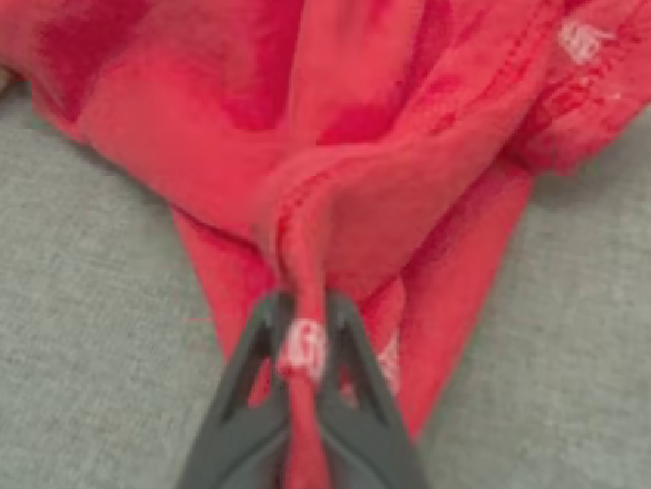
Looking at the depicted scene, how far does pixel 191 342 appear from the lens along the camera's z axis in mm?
154

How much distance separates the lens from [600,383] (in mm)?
133

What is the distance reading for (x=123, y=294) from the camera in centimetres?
16.6

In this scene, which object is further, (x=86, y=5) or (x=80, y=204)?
(x=80, y=204)

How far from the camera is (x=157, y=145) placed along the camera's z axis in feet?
0.529

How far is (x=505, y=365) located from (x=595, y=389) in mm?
17

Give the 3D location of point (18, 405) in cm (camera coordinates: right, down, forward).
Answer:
(-6.7, 3.5, 15.3)

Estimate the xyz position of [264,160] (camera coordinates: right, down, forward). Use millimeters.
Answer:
(-13, -18, 150)

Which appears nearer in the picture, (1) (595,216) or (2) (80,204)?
(1) (595,216)

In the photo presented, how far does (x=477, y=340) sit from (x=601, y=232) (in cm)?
3.8

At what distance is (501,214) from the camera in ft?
0.492

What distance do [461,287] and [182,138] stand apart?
0.068m

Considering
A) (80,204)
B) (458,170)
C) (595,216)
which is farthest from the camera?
(80,204)

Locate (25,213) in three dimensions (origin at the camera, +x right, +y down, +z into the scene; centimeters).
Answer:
(-8.0, -0.8, 19.0)

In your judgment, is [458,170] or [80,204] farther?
[80,204]

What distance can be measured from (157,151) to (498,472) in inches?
3.86

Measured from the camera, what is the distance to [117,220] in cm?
18.2

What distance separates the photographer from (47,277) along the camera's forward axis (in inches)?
6.86

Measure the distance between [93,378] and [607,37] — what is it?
0.127m

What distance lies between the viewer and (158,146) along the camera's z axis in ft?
0.527

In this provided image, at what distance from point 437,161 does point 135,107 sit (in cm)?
7.9

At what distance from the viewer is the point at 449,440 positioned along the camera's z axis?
130mm

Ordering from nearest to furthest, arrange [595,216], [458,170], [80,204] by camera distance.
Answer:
1. [458,170]
2. [595,216]
3. [80,204]
